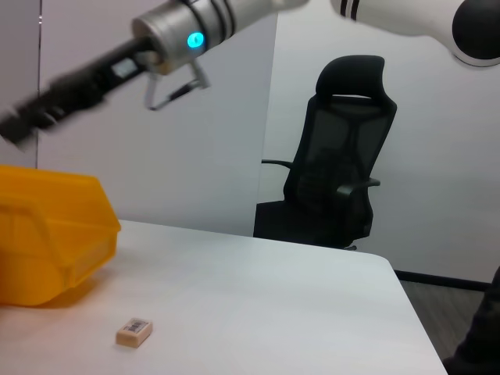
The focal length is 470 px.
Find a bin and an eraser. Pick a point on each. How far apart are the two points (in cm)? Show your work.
Bin: pixel (47, 235), depth ≈ 45.7 cm
Eraser: pixel (133, 332), depth ≈ 43.8 cm
Difference in the image plane ≈ 12.3 cm
Depth difference = 45.7 − 43.8 = 1.9 cm
Distance = √(difference in the image plane² + depth difference²) = √(12.3² + 1.9²) = 12.4 cm
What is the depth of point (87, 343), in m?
0.436
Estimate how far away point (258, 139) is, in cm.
84.2
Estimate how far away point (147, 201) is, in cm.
86.5
